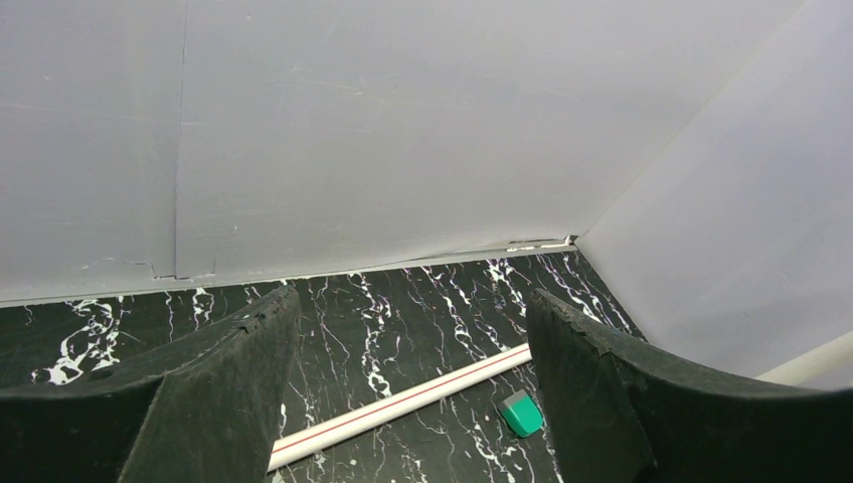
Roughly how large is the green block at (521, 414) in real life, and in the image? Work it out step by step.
Real span ≈ 5.2 cm
Endpoints: (510, 397), (533, 432)
Span in pixels = √((533 - 510)² + (432 - 397)²) = 42 px
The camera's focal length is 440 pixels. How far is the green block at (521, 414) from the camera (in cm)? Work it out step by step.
Distance from the camera = focal length × real span / span in pixels = 440 × 5.2 / 42 = 54.5 cm
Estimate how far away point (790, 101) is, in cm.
62.7
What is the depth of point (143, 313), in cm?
49.5
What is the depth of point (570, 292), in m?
0.817
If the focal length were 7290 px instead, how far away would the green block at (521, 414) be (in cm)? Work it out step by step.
Distance from the camera = focal length × real span / span in pixels = 7290 × 5.2 / 42 = 902.6 cm
